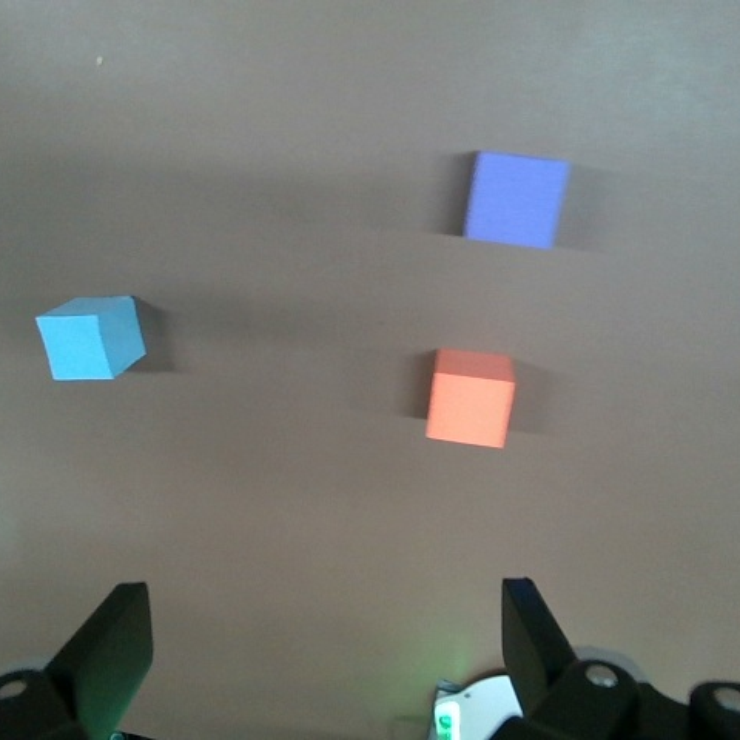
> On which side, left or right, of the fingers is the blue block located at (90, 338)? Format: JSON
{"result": "left"}
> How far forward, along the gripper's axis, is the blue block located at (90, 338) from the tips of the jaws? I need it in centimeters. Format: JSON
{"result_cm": 35.5}
